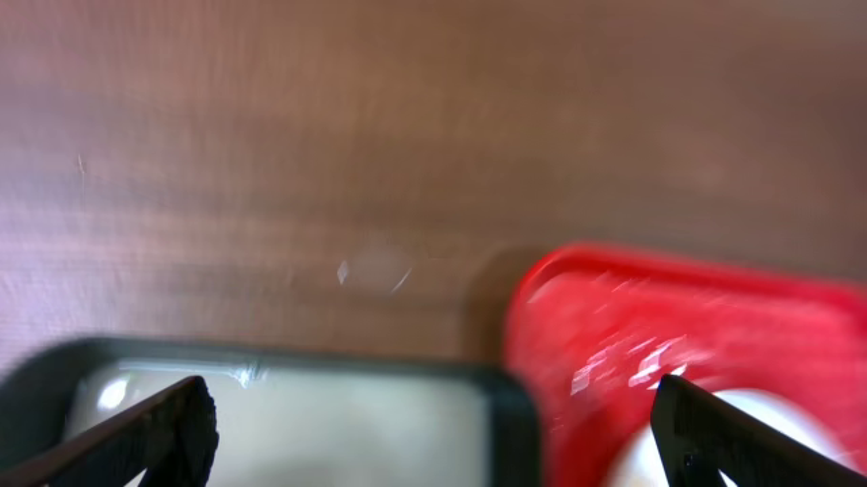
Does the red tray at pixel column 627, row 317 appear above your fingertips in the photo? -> Yes.
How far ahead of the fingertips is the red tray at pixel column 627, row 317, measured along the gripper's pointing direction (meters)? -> 0.139 meters ahead.
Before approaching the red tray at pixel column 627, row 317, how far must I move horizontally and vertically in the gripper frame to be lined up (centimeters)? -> Go 11.2 centimeters to the right and 7.7 centimeters down.
